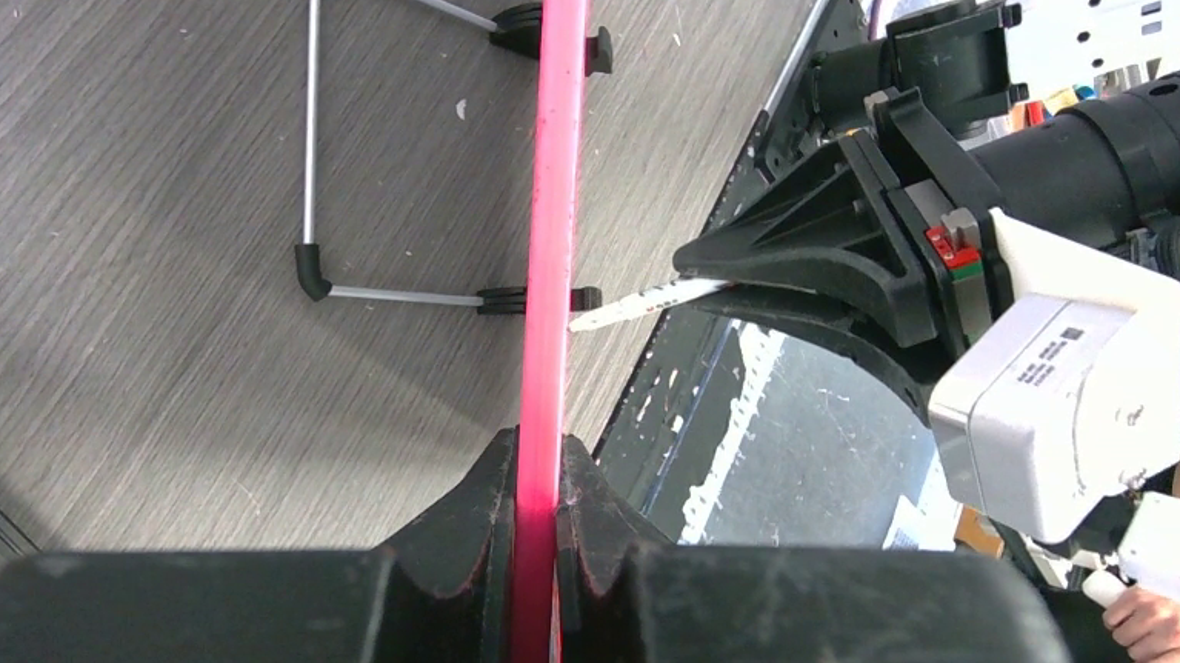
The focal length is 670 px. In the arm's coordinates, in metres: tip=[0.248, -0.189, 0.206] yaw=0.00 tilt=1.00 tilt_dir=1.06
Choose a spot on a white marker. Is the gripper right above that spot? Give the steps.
White marker: at (686, 288)
Going straight down, the gripper lands at: (283, 390)
Offset right in the image ≈ 0.129 m
Offset up in the image ≈ 0.044 m
Image right, in the arm's axes = (cos(yaw), sin(yaw)) = (cos(0.00), sin(0.00)) = (1.000, 0.000)
Image up, in the arm's axes = (-sin(yaw), cos(yaw)) = (0.000, 1.000)
Move = offset right × image right + offset up × image up = 0.129 × (1.000, 0.000) + 0.044 × (0.000, 1.000) = (0.129, 0.044) m
New position = tip + move = (0.248, -0.189) + (0.129, 0.044) = (0.377, -0.145) m
Length of the move = √(0.129² + 0.044²) = 0.136 m
Lined up (within 0.02 m)? 0.136 ≥ 0.02, so no
